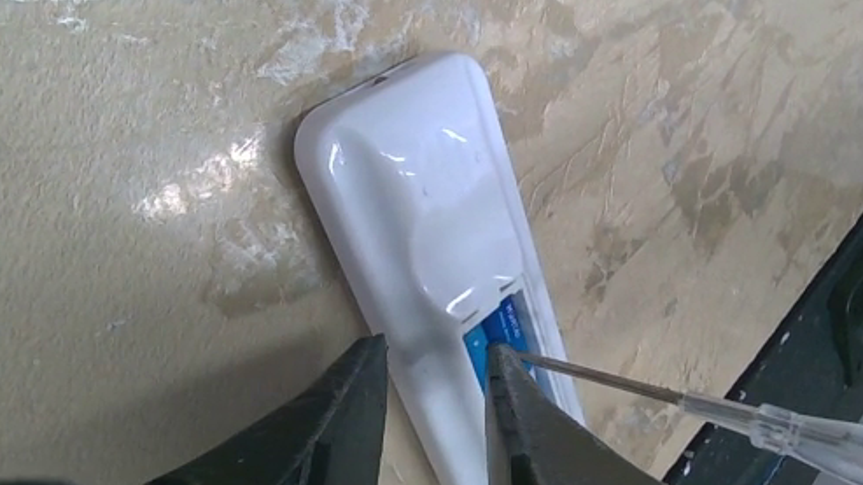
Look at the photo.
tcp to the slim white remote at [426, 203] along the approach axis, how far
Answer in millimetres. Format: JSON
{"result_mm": 25}

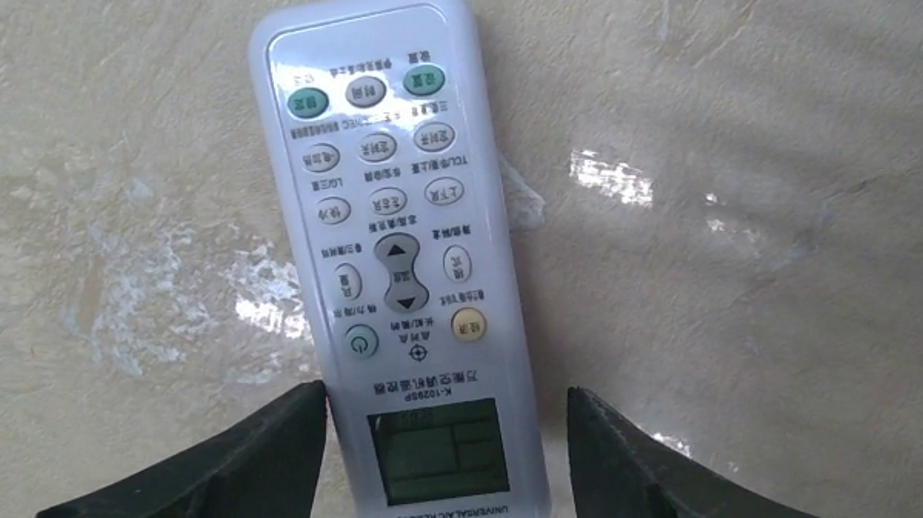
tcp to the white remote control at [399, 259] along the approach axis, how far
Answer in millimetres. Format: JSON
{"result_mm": 14}

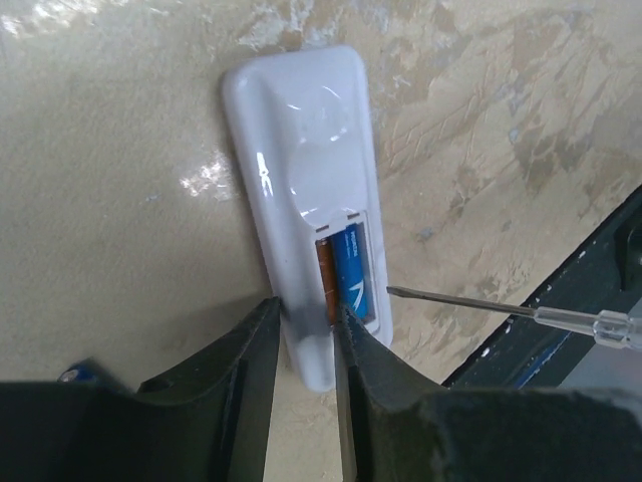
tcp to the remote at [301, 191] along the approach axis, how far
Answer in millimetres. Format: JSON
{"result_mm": 17}

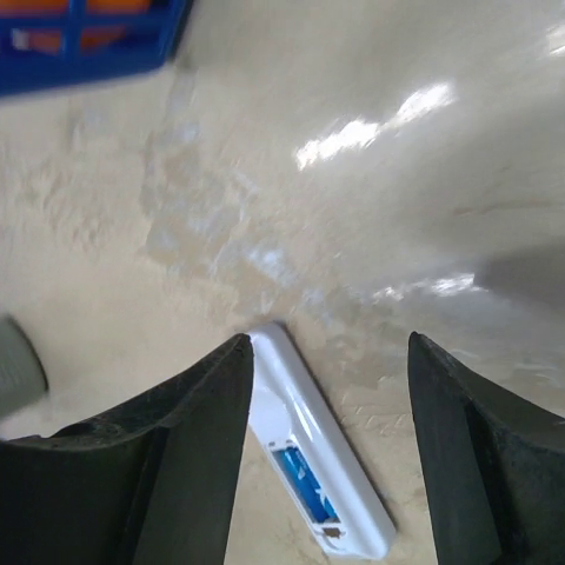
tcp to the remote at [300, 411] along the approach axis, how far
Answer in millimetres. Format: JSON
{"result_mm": 14}

